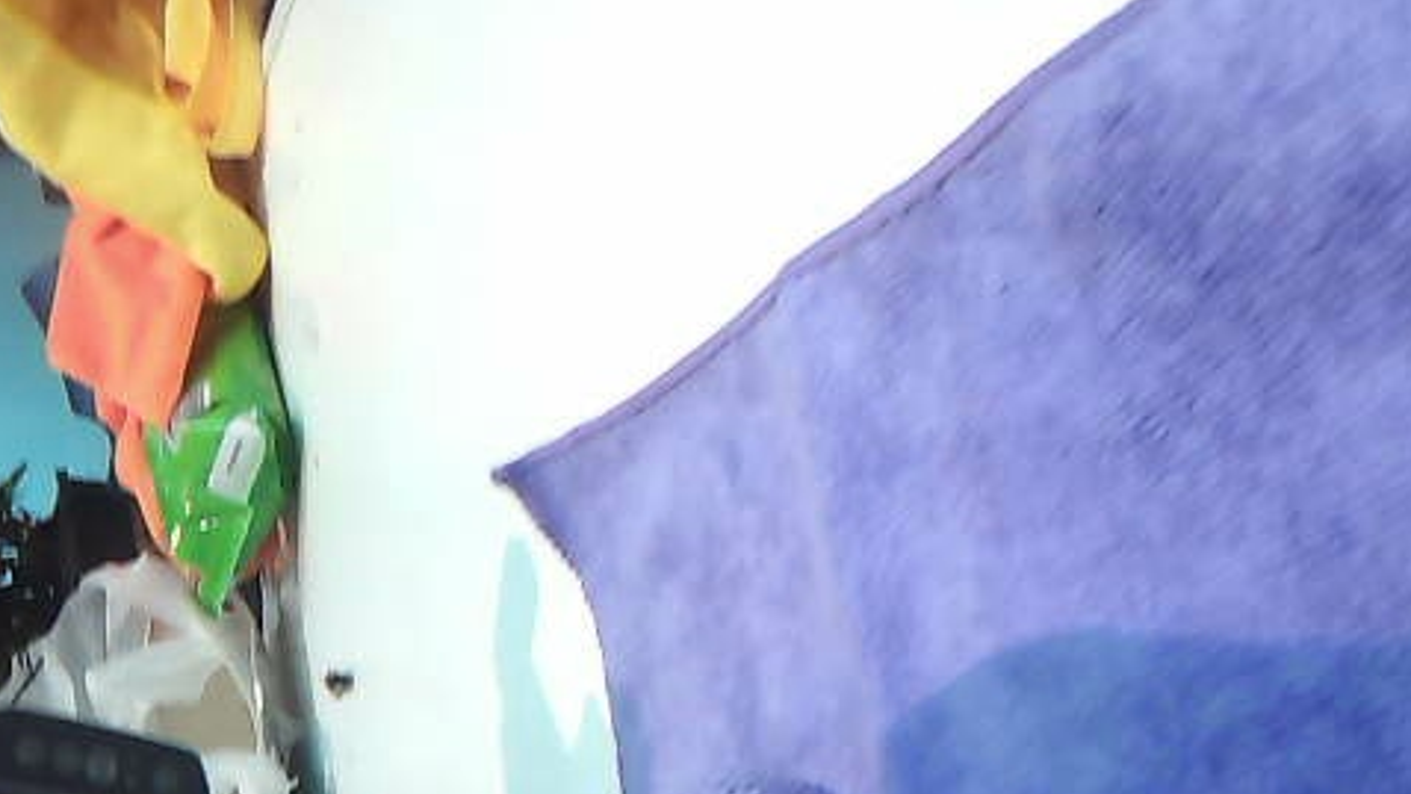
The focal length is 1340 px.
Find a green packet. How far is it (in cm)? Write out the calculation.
Location: (219, 456)
Edges: (153, 477), (291, 442)
Size in the image = √((291 - 153)² + (477 - 442)²) = 142 px
True size ≈ 8.0 cm
Distance from the camera = focal length · true size / size in the image = 1340 · 8.0 / 142 = 75.5 cm
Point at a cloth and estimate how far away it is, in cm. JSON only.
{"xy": [116, 39], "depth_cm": 73.9}
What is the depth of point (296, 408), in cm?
73.4
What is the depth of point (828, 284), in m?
0.242
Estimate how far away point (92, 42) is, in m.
0.731
